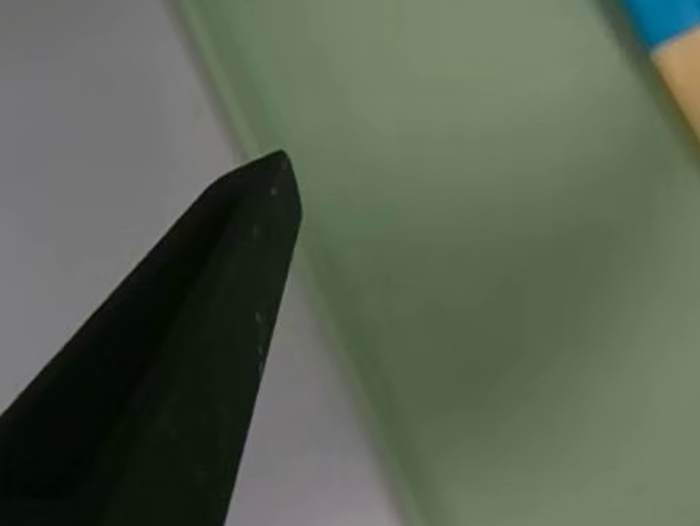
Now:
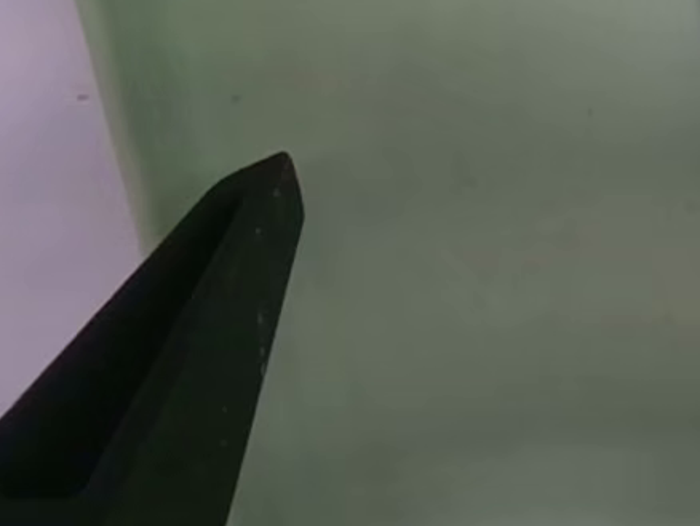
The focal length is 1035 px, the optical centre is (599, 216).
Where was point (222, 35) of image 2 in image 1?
[277, 47]
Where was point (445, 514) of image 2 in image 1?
[478, 329]
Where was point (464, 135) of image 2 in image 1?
[437, 73]
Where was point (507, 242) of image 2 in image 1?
[479, 134]
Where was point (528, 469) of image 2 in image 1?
[526, 284]
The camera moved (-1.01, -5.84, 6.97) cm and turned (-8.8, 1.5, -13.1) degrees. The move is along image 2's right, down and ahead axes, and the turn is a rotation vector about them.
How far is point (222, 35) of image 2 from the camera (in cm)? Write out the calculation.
In image 1: (277, 47)
Lens distortion: small
Corrected for the turn = (277, 47) rotated by (8.8, -1.5, 13.1) degrees = (300, -199)
Disparity in y = -199 − 35 = -234 px
Pixels from centre = -199 − 216 = -415 px
Depth = (focal length × move down − pixels from centre × move ahead) / disparity = (1035 × (-5.84) − (-415) × 6.97) / (-234) = (-6044.4 − (-2892.55)) / (-234) = -3151.85 / (-234) = 13.5 cm
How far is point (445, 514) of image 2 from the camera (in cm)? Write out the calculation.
In image 1: (478, 329)
Lens distortion: small
Corrected for the turn = (478, 329) rotated by (8.8, -1.5, 13.1) degrees = (447, 138)
Disparity in y = 138 − 514 = -376 px
Pixels from centre = 138 − 216 = -78 px
Depth = (focal length × move down − pixels from centre × move ahead) / disparity = (1035 × (-5.84) − (-78) × 6.97) / (-376) = (-6044.4 − (-543.66)) / (-376) = -5500.74 / (-376) = 14.6 cm
